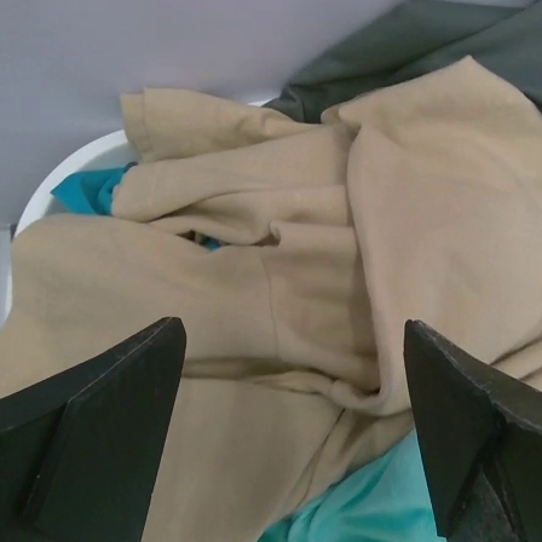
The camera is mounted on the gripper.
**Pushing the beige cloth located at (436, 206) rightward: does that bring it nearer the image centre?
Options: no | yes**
no

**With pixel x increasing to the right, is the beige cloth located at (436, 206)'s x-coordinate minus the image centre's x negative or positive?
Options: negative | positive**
positive

